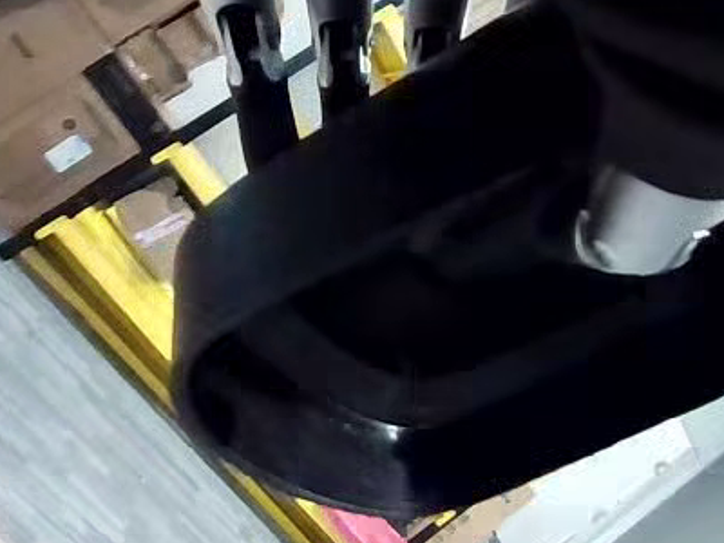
Determine whether the surface at column 578, row 163 is located at a distance greater than 0.52 feet from the camera. Yes or no?

No.

Can you tell how far the surface at column 143, row 93 is from the camera? [feet] No need to be exact. Digits only.

5

What distance separates the surface at column 578, row 163 from the surface at column 143, row 93? [feet] No need to be exact. Digits only.

5

